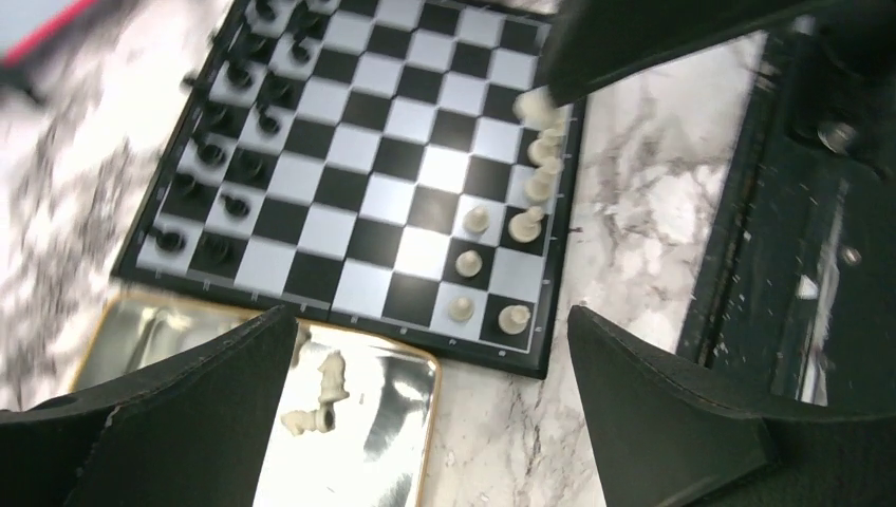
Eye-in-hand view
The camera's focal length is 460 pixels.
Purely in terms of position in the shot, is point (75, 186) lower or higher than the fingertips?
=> higher
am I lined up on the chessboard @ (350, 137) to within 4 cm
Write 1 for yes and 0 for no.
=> 0
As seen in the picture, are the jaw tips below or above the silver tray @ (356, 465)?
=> above
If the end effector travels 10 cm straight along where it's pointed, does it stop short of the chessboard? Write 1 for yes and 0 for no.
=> 1
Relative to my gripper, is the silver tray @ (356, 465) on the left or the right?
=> left
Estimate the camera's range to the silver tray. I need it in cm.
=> 27 cm
